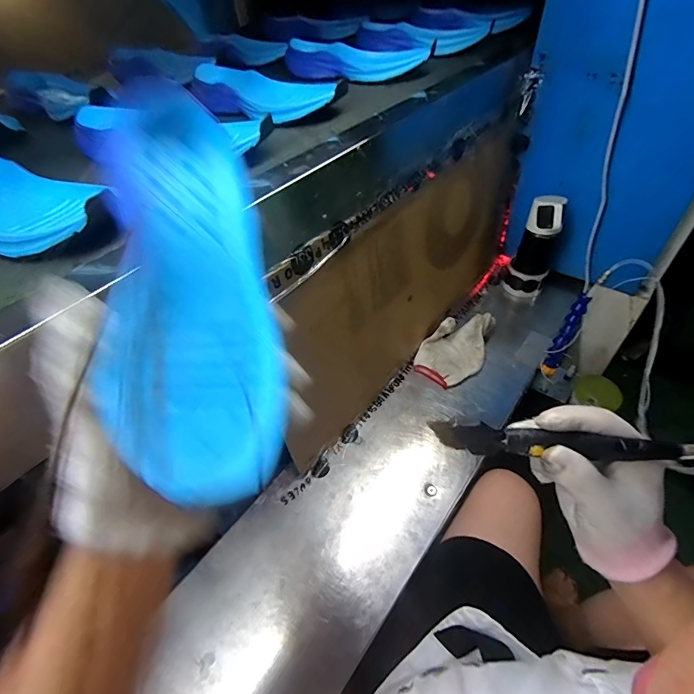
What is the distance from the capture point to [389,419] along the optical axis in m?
0.646

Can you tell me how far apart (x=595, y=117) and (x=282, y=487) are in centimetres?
78.4

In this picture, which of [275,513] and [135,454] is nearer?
[135,454]

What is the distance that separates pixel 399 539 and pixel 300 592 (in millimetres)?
143

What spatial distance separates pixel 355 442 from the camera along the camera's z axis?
2.047 feet

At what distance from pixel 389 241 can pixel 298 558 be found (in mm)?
440

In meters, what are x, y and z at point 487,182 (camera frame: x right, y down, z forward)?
(0.251, -0.294, 0.696)

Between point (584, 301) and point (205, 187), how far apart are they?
59.8 cm

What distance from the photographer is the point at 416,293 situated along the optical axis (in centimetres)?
65.9

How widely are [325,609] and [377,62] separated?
75.4 centimetres

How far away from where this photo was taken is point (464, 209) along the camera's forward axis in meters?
0.667

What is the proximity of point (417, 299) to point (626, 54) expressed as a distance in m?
0.462

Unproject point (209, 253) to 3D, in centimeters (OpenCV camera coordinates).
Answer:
(-8.4, -5.7, 23.8)

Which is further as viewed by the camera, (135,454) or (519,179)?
(519,179)

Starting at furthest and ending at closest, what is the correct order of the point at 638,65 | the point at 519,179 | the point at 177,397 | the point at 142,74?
the point at 519,179 → the point at 142,74 → the point at 638,65 → the point at 177,397

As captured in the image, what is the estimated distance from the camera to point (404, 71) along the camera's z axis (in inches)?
21.92

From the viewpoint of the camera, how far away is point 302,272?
41.8cm

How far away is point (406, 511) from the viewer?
0.546m

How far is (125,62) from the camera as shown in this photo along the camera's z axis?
2.165ft

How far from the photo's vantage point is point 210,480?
18.7cm

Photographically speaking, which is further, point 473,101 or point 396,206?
point 473,101

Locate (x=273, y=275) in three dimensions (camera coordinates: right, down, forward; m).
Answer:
(-0.074, -0.072, 0.392)

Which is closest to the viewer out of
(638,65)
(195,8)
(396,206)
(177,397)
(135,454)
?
(135,454)
